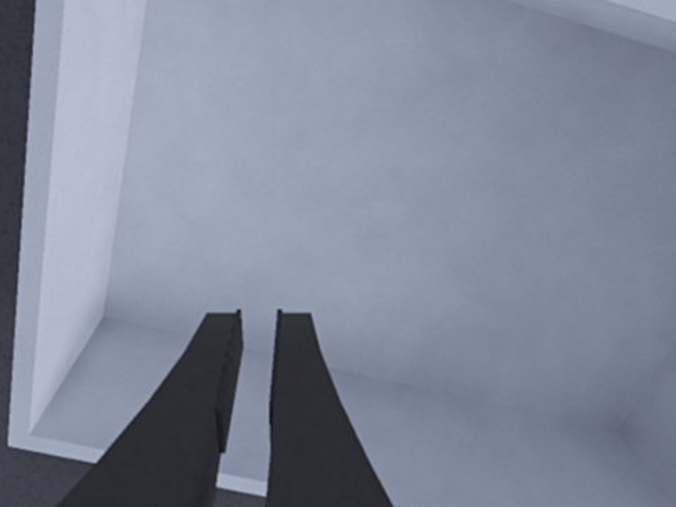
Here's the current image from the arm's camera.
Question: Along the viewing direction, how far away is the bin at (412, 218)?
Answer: About 9.9 inches.

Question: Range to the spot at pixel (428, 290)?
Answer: Close to 10.5 inches.

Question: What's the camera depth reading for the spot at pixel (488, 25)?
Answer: Maybe 8.8 inches.

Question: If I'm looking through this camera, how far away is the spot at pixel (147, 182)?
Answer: Roughly 9.4 inches.

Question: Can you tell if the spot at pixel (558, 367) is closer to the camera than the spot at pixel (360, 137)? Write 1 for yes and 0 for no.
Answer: 0

